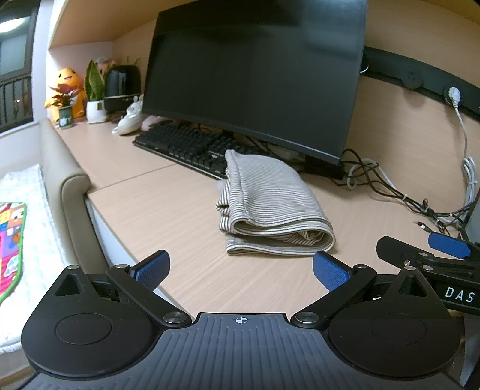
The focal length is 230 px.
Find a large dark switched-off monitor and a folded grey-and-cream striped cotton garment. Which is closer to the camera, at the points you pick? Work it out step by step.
Large dark switched-off monitor: pixel (255, 75), depth ≈ 46.7 cm
Folded grey-and-cream striped cotton garment: pixel (270, 204), depth ≈ 32.7 cm
Compare the depths: 32.7 < 46.7
Closer to the camera: folded grey-and-cream striped cotton garment
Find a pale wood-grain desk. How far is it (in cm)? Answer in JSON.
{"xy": [186, 216], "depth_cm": 37.8}
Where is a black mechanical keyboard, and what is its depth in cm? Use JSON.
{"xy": [186, 147], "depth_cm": 57.7}
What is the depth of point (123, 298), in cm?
7.4
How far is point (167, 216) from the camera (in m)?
0.37
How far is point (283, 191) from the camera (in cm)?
35.2
